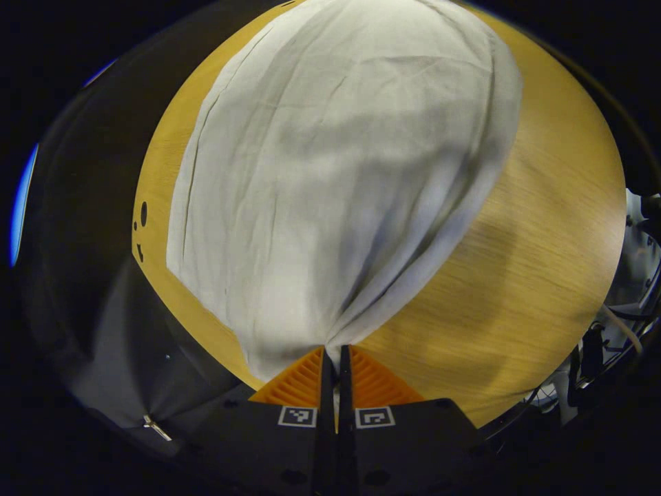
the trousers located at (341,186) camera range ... 5in
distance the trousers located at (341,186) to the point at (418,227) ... 2in
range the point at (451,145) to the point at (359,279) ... 4in
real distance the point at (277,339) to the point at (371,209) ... 5in
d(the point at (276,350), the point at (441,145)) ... 8in
